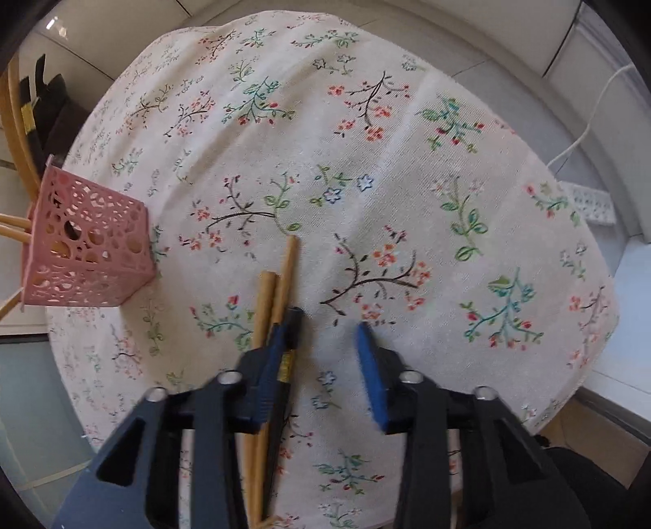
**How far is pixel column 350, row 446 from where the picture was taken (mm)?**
about 116 millimetres

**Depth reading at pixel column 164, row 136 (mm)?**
about 165 millimetres

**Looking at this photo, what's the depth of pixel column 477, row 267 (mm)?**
about 109 millimetres

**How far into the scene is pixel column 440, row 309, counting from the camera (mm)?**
about 113 millimetres

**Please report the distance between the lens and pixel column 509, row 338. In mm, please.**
about 101 millimetres

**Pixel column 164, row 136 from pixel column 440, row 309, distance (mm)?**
about 244 millimetres

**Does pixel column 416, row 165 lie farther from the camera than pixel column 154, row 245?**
nope

